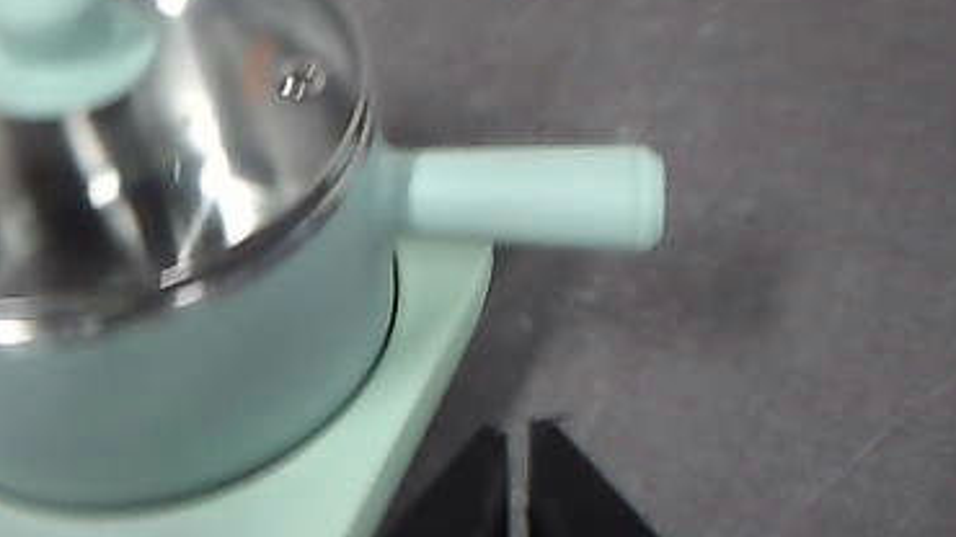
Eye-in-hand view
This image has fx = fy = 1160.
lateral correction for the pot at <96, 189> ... left
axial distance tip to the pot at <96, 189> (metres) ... 0.19
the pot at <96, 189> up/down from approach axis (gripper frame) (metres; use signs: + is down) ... 0.04
